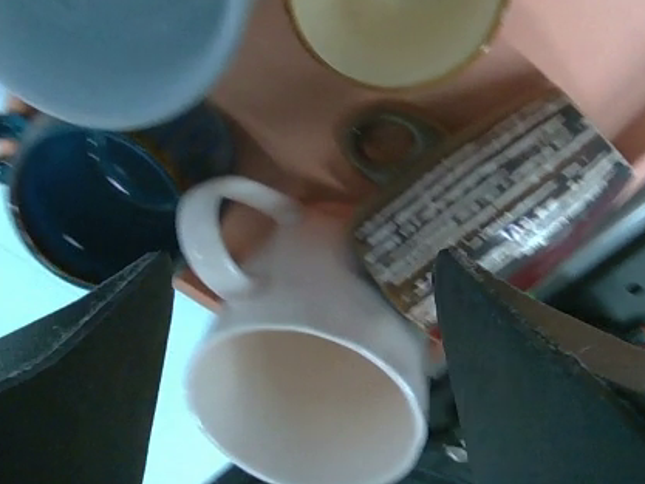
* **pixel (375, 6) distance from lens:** 7 inches
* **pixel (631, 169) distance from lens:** 8 inches
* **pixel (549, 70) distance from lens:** 9 inches
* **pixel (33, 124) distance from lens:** 9 inches
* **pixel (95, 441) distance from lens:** 4 inches
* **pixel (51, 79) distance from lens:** 6 inches
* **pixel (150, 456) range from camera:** 17 inches
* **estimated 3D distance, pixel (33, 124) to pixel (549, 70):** 8 inches
